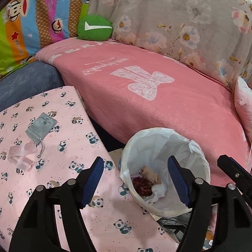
I'd like to know the distance between the small grey pouch at pixel (41, 126) and the dark red scrunchie at pixel (142, 185).
Options: 21 cm | 39 cm
39 cm
Work out how far the dark red scrunchie at pixel (142, 185) is from the camera's viewpoint.
Options: 158 cm | 79 cm | 39 cm | 19 cm
39 cm
Camera distance of pixel (84, 87)?
Options: 47 cm | 82 cm
47 cm
From the camera, how far is the beige sock at pixel (150, 173)?
Options: 21 cm | 82 cm | 11 cm | 42 cm
42 cm
Which lies at the greater depth: pixel (131, 46) or the small grey pouch at pixel (41, 126)?
Options: pixel (131, 46) | the small grey pouch at pixel (41, 126)
pixel (131, 46)
